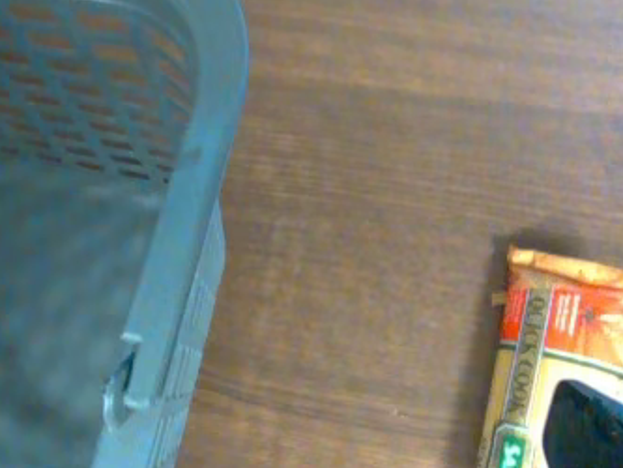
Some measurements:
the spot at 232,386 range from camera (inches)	17.9
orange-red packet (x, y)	569,332
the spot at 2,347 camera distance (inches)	17.1
